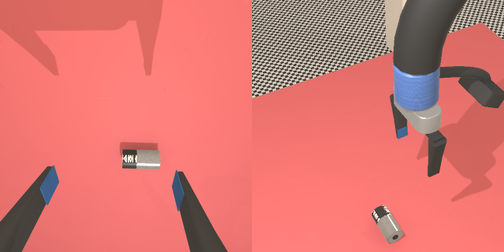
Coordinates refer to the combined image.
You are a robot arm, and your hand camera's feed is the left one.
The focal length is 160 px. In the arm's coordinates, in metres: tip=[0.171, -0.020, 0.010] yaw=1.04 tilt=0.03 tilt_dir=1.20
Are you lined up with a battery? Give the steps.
Battery: pixel (141, 159)
Where the gripper would land: (120, 112)
Error right in the picture ≈ 0.028 m
Error up in the picture ≈ -0.056 m
Picture right, in the arm's axes = (cos(yaw), sin(yaw)) = (cos(1.04), sin(1.04)) = (0.506, 0.862)
Picture up, in the arm's axes = (-sin(yaw), cos(yaw)) = (-0.862, 0.506)
Move = error right * picture right + error up * picture up = 0.028 * (0.506, 0.862) + (-0.056) * (-0.862, 0.506) = (0.062, -0.004) m
Goal = tip + move = (0.171, -0.020) + (0.062, -0.004) = (0.233, -0.024) m
Distance to move = sqrt(0.062^2 + (-0.004)^2) = 0.062 m
Lined up (within 0.02 m)? 0.062 >= 0.02, so no
